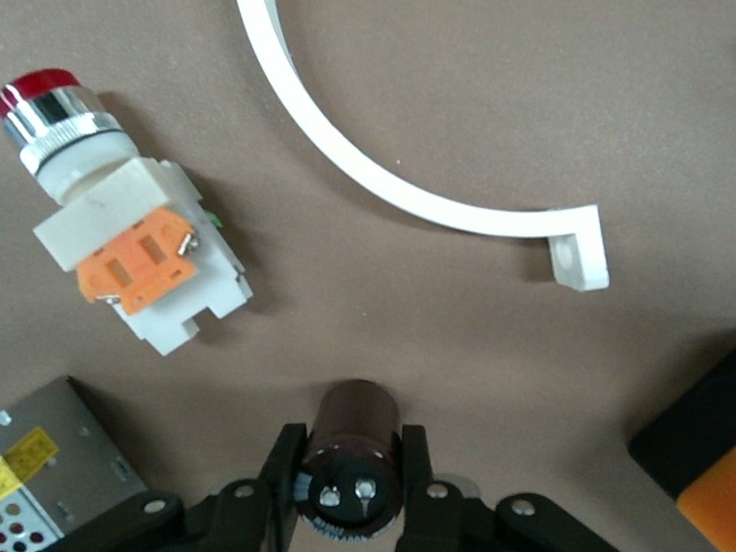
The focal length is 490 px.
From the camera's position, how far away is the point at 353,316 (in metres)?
0.166

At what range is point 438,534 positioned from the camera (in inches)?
3.72

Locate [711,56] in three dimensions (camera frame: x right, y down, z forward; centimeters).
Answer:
(10.8, -6.9, 15.2)

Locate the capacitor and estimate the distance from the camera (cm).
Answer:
(350, 453), 12.5 cm

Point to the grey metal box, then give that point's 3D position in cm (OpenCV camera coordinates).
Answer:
(37, 482), at (-9.4, 5.9, 14.0)

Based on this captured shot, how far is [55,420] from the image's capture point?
0.156 metres

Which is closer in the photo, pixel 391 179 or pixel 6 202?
pixel 391 179

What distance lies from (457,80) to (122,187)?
10.2cm

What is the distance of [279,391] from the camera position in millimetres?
170

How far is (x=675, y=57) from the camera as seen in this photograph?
152 mm

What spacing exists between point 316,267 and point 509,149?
0.073 m

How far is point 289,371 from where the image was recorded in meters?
0.169

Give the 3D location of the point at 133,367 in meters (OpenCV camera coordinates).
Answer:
(-0.080, 0.031, 0.169)

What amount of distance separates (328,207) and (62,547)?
0.109 meters

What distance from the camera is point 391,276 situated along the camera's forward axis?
0.537 feet

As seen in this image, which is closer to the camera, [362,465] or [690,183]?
[362,465]

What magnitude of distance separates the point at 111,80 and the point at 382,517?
0.494 feet

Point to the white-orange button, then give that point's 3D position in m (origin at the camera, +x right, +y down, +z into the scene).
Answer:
(126, 250), at (-0.065, -0.007, 0.133)

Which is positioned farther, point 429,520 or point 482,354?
point 482,354

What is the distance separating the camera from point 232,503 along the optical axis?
11.3 cm
